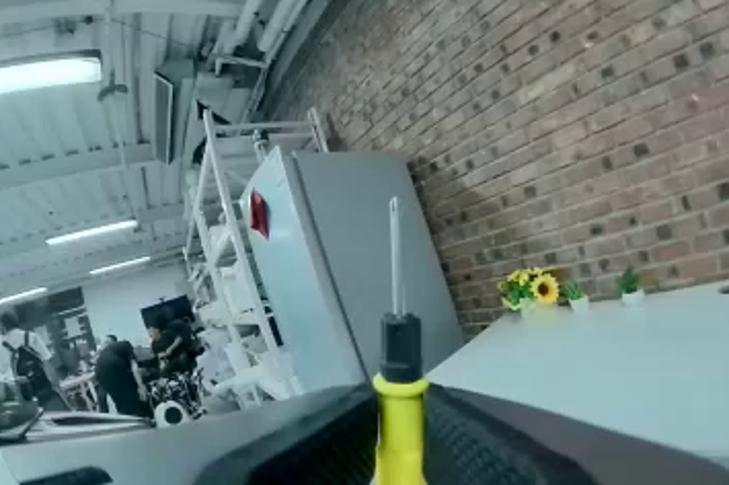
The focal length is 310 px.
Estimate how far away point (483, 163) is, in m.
1.06
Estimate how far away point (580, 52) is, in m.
0.74
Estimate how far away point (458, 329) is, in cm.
121.0
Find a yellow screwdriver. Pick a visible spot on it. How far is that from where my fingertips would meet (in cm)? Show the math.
Where the fingertips would meet: pixel (378, 385), depth ≈ 10.7 cm
Yellow screwdriver: pixel (401, 449), depth ≈ 10.1 cm
Forward = object depth − fingertip depth = 10.1 − 10.7 = -0.6 cm
Right of the fingertips ≈ 0.8 cm
Down from the fingertips ≈ 2.4 cm
Distance = √(forward² + right² + down²) = √((-0.6)² + 0.8² + 2.4²) = 2.6 cm
